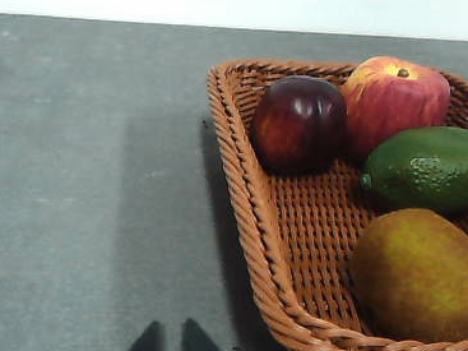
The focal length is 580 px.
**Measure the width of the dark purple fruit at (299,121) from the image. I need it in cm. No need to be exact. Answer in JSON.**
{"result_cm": 6}

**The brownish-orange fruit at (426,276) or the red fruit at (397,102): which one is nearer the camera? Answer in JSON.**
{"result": "brownish-orange fruit"}

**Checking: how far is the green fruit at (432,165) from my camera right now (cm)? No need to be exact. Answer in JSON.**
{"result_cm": 33}

